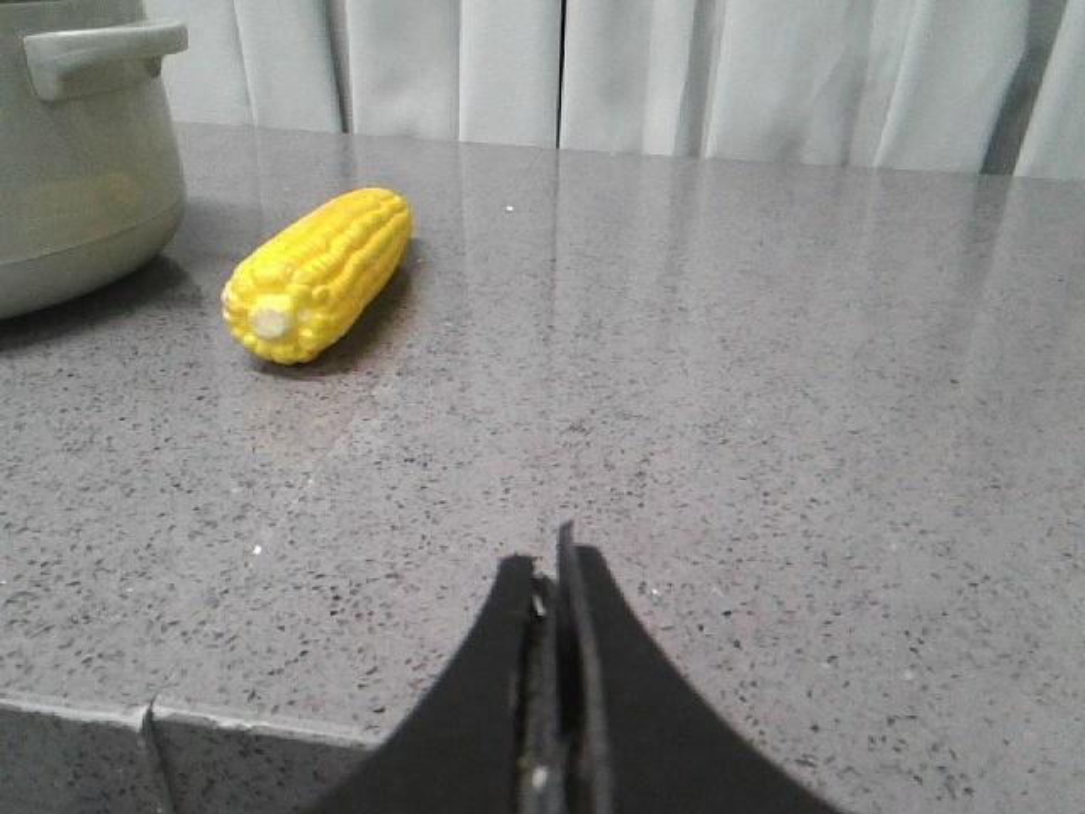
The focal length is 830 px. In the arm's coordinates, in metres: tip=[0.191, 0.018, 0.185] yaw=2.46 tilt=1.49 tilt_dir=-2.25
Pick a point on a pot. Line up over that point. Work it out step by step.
Pot: pixel (77, 161)
Where the gripper would land: below the image
Gap right in the image ≈ -0.196 m
Gap up in the image ≈ 0.264 m
Image right, in the arm's axes = (cos(yaw), sin(yaw)) = (cos(2.46), sin(2.46)) = (-0.777, 0.630)
Image up, in the arm's axes = (-sin(yaw), cos(yaw)) = (-0.630, -0.777)
Move = gap right × image right + gap up × image up = -0.196 × (-0.777, 0.630) + 0.264 × (-0.630, -0.777) = (-0.014, -0.329) m
New position = tip + move = (0.191, 0.018) + (-0.014, -0.329) = (0.177, -0.311) m
Length of the move = √((-0.014)² + (-0.329)²) = 0.329 m
Lined up before the move (within 0.02 m)? 0.329 ≥ 0.02, so no
